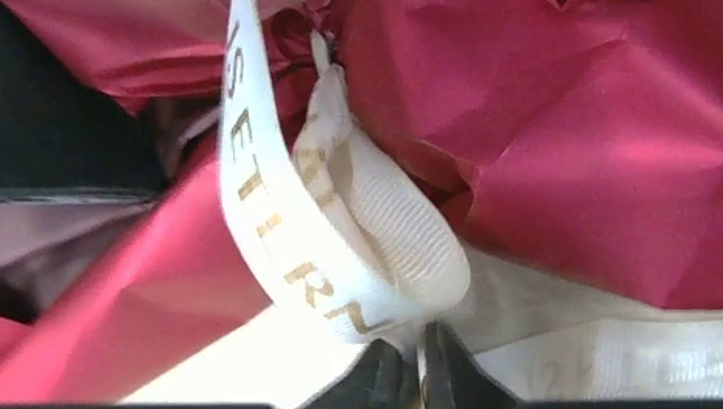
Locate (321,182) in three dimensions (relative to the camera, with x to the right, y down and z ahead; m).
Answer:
(-0.007, -0.004, 0.115)

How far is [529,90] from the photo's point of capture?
0.10 metres

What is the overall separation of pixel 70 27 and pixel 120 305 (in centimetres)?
5.5

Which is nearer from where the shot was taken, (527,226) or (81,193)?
(527,226)

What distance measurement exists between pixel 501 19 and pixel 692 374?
8.1 cm

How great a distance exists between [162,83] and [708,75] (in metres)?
0.10

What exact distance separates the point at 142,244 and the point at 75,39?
1.60 inches

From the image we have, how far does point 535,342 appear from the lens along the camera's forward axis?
146 millimetres

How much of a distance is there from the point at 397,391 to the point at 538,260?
3.1 cm

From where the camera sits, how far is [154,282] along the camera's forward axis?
0.14 meters

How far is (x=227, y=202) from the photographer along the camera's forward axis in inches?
4.56

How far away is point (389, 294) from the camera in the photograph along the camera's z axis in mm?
108

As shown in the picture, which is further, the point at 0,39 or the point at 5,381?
the point at 5,381

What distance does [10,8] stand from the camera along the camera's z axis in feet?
0.43

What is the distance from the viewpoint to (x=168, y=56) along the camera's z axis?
0.13 meters

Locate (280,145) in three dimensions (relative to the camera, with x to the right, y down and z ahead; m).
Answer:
(-0.012, -0.009, 0.105)

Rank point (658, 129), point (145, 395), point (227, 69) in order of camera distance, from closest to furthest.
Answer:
1. point (658, 129)
2. point (227, 69)
3. point (145, 395)

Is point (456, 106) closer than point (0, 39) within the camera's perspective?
Yes

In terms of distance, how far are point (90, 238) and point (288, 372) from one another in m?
0.06

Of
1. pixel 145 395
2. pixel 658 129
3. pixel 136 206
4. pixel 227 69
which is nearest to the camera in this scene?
pixel 658 129

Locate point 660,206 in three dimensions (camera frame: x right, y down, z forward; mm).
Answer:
(44, 0, 95)

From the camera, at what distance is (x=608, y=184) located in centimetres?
9.6

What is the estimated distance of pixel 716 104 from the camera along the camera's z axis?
3.57 inches
